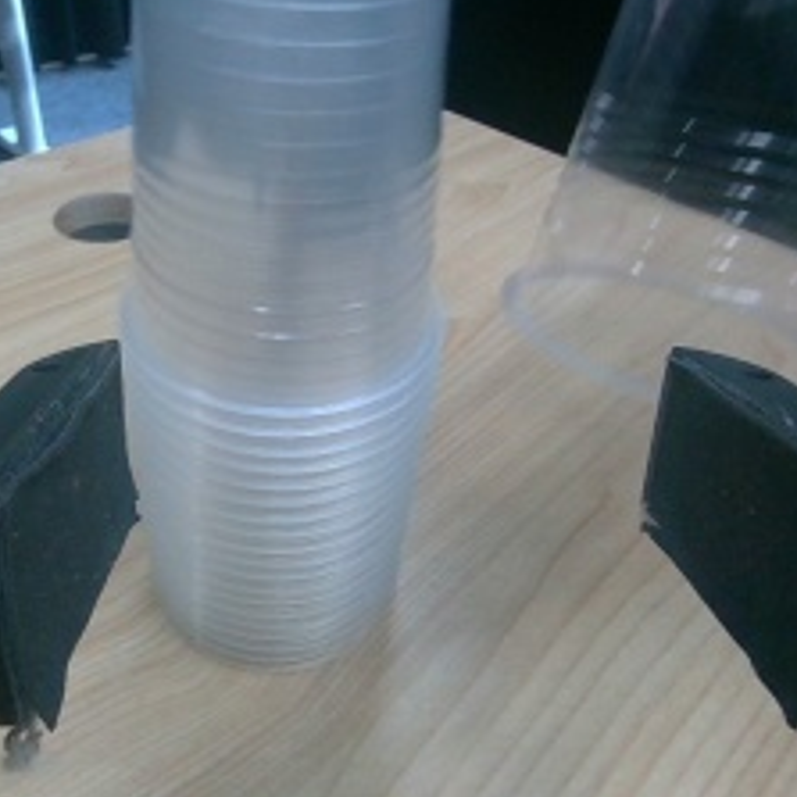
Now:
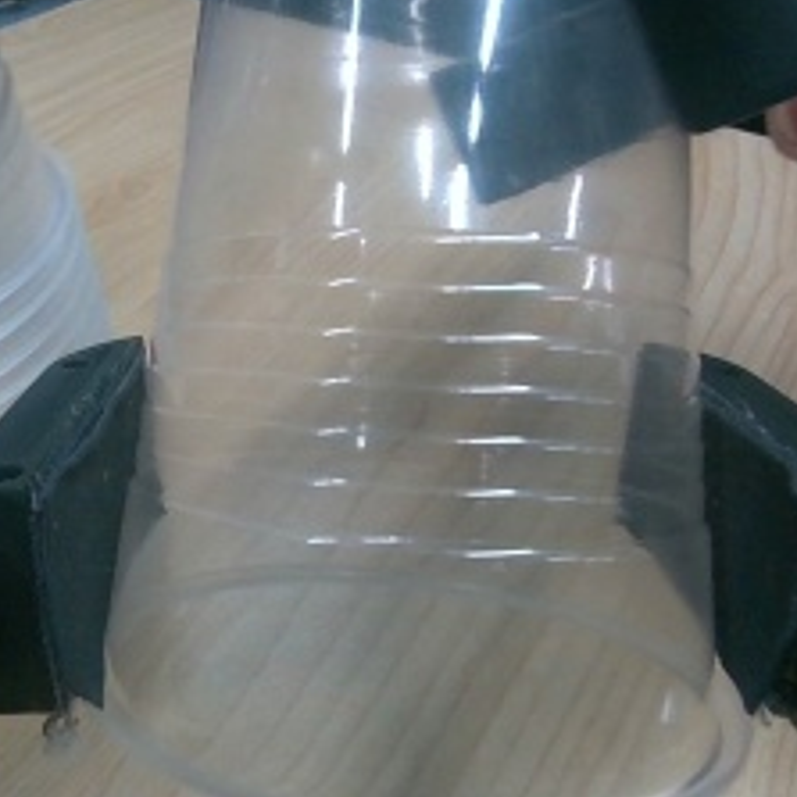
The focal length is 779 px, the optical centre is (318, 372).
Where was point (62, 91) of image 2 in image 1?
hidden
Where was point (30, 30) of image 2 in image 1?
hidden
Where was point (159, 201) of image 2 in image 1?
hidden
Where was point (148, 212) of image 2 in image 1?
hidden
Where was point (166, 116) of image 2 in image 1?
hidden
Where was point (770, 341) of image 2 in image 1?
out of view
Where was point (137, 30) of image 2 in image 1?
hidden
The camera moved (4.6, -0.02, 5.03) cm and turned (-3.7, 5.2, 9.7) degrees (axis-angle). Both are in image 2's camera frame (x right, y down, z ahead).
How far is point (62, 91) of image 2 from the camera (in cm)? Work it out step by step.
Match in image 1: hidden, so can't triangulate
Estimated depth ≈ 37.3 cm
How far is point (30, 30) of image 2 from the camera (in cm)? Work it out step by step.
Match in image 1: hidden, so can't triangulate
Estimated depth ≈ 43.4 cm
